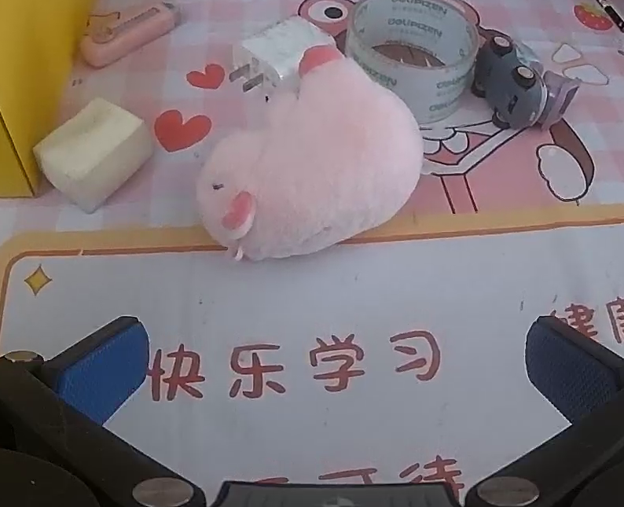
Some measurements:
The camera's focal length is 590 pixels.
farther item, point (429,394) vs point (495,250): point (495,250)
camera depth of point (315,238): 267 mm
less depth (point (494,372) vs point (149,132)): point (494,372)
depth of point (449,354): 275 mm
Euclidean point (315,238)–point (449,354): 86 mm
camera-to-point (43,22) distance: 296 mm
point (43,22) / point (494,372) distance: 311 mm
